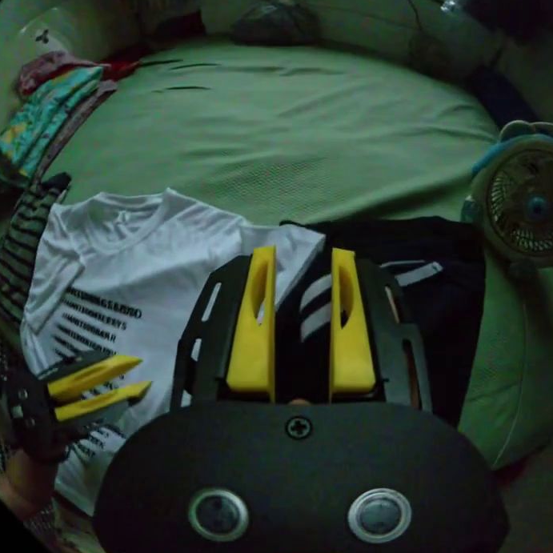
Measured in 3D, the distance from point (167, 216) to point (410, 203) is 18.0 in.
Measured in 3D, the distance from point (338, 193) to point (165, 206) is 12.8 in.
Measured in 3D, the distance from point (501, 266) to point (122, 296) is 28.5 in.
